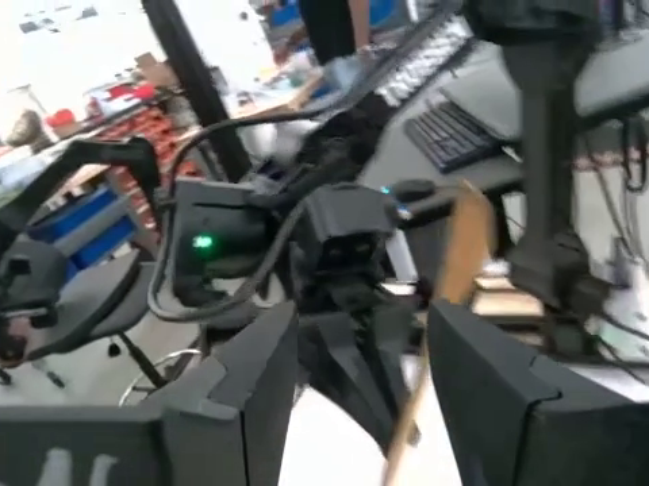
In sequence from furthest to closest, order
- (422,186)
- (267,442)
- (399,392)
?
(422,186) → (399,392) → (267,442)

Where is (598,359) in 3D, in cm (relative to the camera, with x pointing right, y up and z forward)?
(32.1, -13.7, 51.8)

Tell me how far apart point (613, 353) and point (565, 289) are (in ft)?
0.366

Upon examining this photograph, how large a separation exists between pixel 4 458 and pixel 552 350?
60.3 centimetres

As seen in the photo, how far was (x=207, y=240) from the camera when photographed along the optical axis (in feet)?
0.966

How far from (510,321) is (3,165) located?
142.02 inches

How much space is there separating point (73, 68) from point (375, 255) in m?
4.321

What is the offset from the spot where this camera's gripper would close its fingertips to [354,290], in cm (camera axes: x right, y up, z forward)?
(1.1, -1.2, 17.2)

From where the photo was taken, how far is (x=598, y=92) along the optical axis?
82.7 centimetres

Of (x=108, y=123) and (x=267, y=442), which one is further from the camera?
(x=108, y=123)

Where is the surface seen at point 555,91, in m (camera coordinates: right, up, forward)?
(0.210, 0.139, 0.403)

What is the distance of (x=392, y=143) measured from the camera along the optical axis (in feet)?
4.235

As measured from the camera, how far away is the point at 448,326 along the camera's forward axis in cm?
9.3

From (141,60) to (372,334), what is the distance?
4437mm

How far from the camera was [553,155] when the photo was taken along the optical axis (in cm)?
43.4

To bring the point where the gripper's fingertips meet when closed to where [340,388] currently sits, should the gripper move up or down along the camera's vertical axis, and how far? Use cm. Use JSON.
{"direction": "down", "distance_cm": 6.6}

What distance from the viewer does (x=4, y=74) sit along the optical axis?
3410mm

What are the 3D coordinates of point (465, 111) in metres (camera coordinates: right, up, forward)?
(0.353, 0.331, 1.109)

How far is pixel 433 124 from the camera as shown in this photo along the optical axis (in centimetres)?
118.6

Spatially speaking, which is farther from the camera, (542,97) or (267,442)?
(542,97)

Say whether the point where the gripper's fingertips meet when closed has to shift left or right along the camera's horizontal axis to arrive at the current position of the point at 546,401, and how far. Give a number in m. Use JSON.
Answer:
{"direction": "right", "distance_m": 0.023}

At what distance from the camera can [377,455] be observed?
537 mm

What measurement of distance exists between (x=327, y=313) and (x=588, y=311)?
35.1 centimetres

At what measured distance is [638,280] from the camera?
56.4 centimetres

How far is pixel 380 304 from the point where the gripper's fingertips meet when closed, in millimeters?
174

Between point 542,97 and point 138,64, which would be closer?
point 542,97

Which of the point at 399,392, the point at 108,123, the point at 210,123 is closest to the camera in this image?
the point at 399,392
